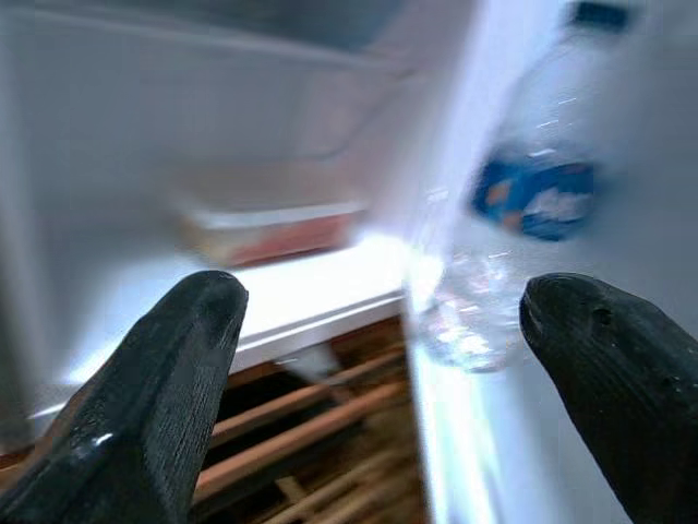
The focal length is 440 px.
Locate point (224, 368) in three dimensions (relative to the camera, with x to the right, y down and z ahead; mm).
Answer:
(-26, 23, 90)

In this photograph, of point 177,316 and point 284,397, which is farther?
point 284,397

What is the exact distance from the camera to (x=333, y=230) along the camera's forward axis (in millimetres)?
453

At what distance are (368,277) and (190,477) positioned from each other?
0.352 meters

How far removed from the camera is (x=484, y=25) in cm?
25.1

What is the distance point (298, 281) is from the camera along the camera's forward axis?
1.325 ft

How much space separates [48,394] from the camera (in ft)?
0.864

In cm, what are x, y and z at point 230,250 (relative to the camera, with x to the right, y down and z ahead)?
(-10.6, -0.7, 39.3)

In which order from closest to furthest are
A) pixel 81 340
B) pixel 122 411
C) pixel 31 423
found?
pixel 122 411, pixel 31 423, pixel 81 340

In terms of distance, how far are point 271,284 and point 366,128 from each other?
0.188m

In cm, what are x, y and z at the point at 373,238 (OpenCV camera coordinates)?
(2.7, -2.2, 48.6)

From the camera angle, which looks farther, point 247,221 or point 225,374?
point 247,221

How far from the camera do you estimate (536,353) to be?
0.099 metres

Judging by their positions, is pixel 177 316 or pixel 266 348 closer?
pixel 177 316

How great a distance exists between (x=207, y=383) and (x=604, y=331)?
69mm

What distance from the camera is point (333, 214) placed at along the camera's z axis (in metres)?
0.450

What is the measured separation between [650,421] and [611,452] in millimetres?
13

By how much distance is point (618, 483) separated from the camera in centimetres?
7.4

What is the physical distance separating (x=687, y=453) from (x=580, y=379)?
0.022m

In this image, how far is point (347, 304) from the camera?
385 millimetres

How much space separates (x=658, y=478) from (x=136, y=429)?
7.5 cm

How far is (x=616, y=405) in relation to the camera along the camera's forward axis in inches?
2.82

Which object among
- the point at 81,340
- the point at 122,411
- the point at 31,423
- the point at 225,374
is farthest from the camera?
the point at 81,340
